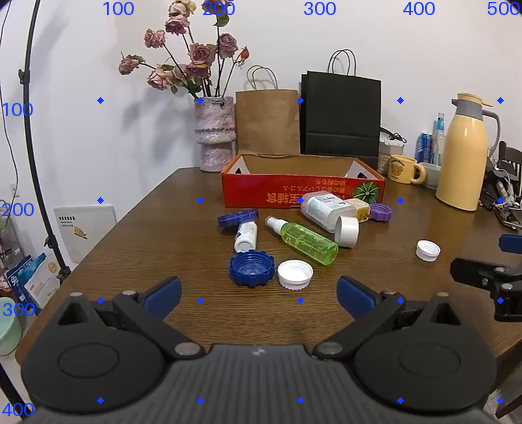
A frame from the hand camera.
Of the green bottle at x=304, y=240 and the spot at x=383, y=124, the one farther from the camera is the spot at x=383, y=124.
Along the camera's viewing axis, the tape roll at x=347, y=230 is 324 mm out.
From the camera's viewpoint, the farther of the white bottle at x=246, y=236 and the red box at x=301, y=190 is the red box.
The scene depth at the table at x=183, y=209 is 487 mm.
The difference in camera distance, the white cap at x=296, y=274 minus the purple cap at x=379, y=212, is -146 mm.
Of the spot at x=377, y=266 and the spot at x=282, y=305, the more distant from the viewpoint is the spot at x=377, y=266.
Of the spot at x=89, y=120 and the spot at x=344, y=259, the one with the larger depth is the spot at x=89, y=120.
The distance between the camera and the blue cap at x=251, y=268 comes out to 282 mm.
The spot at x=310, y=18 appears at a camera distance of 626 mm.
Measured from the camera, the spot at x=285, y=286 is 268 mm away.
